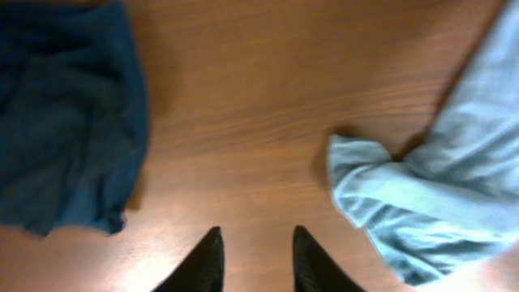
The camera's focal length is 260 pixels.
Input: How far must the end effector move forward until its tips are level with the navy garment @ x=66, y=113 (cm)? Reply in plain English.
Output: Around 17.2 centimetres to go.
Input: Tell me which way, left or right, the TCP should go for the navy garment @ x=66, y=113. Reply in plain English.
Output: Left.
